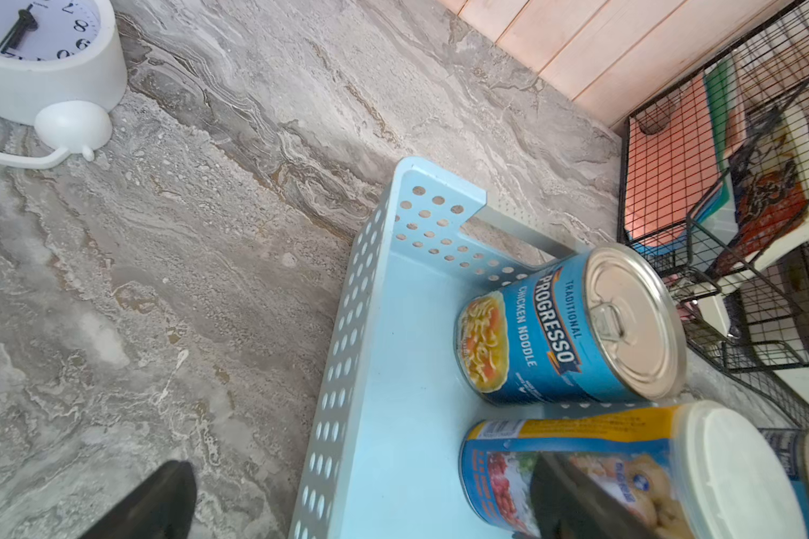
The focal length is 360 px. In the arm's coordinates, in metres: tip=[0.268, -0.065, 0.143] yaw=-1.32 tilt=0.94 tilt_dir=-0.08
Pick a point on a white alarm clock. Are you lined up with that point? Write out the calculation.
White alarm clock: at (16, 32)
Where the gripper would land, going straight down: (271, 446)
Error right in the image ≈ -0.160 m
Error up in the image ≈ 0.192 m
Image right, in the arm's axes = (cos(yaw), sin(yaw)) = (cos(-1.32), sin(-1.32)) = (0.248, -0.969)
Image up, in the arm's axes = (-sin(yaw), cos(yaw)) = (0.969, 0.248)
Move = error right × image right + error up × image up = -0.160 × (0.248, -0.969) + 0.192 × (0.969, 0.248) = (0.146, 0.203) m
Goal = tip + move = (0.268, -0.065) + (0.146, 0.203) = (0.414, 0.138) m
Distance to move = √(0.146² + 0.203²) = 0.250 m
Lined up (within 0.02 m)? 0.250 ≥ 0.02, so no
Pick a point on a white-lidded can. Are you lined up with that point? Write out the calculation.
White-lidded can: at (637, 481)
Where the gripper would land, going straight down: (271, 446)
Error right in the image ≈ 0.130 m
Error up in the image ≈ -0.011 m
Image right, in the arm's axes = (cos(yaw), sin(yaw)) = (cos(-1.32), sin(-1.32)) = (0.248, -0.969)
Image up, in the arm's axes = (-sin(yaw), cos(yaw)) = (0.969, 0.248)
Move = error right × image right + error up × image up = 0.130 × (0.248, -0.969) + (-0.011) × (0.969, 0.248) = (0.022, -0.129) m
Goal = tip + move = (0.268, -0.065) + (0.022, -0.129) = (0.290, -0.194) m
Distance to move = √(0.022² + (-0.129)²) = 0.131 m
Lined up (within 0.02 m)? 0.131 ≥ 0.02, so no
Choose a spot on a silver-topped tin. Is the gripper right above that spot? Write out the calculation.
Silver-topped tin: at (582, 326)
Where the gripper would land, going straight down: (271, 446)
Error right in the image ≈ 0.135 m
Error up in the image ≈ 0.054 m
Image right, in the arm's axes = (cos(yaw), sin(yaw)) = (cos(-1.32), sin(-1.32)) = (0.248, -0.969)
Image up, in the arm's axes = (-sin(yaw), cos(yaw)) = (0.969, 0.248)
Move = error right × image right + error up × image up = 0.135 × (0.248, -0.969) + 0.054 × (0.969, 0.248) = (0.086, -0.117) m
Goal = tip + move = (0.268, -0.065) + (0.086, -0.117) = (0.354, -0.182) m
Distance to move = √(0.086² + (-0.117)²) = 0.145 m
Lined up (within 0.02 m)? 0.145 ≥ 0.02, so no
